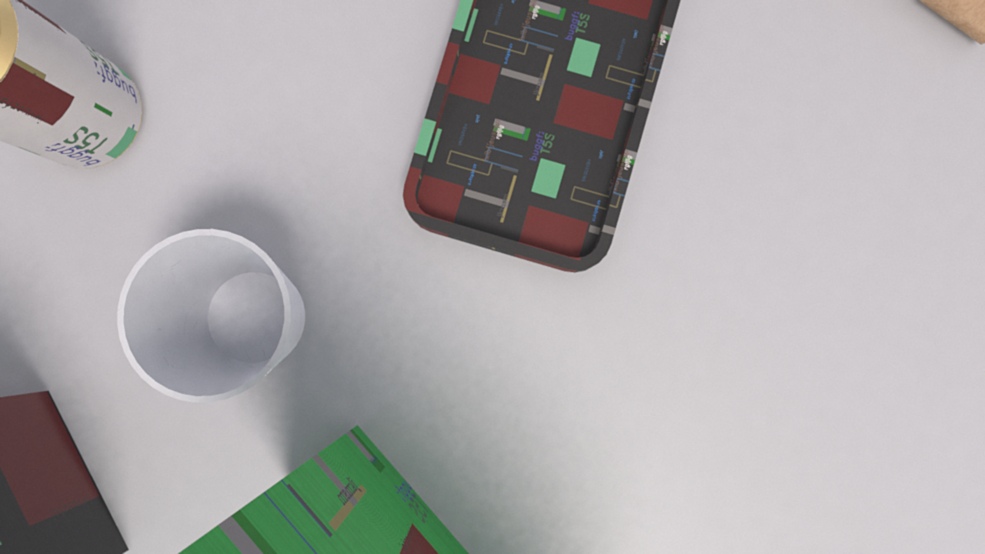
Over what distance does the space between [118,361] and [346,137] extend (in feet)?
0.608

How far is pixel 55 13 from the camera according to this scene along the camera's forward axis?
0.439m

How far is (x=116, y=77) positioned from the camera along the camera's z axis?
1.333 ft

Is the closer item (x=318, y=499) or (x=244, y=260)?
(x=318, y=499)

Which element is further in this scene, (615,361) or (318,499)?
(615,361)

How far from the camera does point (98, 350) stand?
1.396 ft

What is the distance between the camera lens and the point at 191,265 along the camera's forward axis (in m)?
0.384

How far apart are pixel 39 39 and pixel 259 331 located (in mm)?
180

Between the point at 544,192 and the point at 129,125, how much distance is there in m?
0.241

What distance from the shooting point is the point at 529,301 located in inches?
16.82

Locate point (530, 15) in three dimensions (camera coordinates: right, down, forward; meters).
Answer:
(0.023, -0.156, 0.436)

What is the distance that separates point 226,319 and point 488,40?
0.224 meters

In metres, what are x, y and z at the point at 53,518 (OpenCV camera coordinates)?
(-0.222, 0.122, 0.372)

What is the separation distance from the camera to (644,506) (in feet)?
1.375

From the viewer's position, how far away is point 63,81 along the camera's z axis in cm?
35.3

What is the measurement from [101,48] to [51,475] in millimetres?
246

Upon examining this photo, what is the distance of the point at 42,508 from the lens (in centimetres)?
36.8

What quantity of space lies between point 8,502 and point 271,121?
23.9 cm

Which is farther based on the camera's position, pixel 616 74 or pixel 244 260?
pixel 616 74

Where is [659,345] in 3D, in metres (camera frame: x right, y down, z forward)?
(0.097, 0.040, 0.426)

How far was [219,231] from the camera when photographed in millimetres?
354

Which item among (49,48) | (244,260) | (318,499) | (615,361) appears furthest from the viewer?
(615,361)

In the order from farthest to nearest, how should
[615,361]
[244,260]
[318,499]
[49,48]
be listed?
1. [615,361]
2. [244,260]
3. [49,48]
4. [318,499]
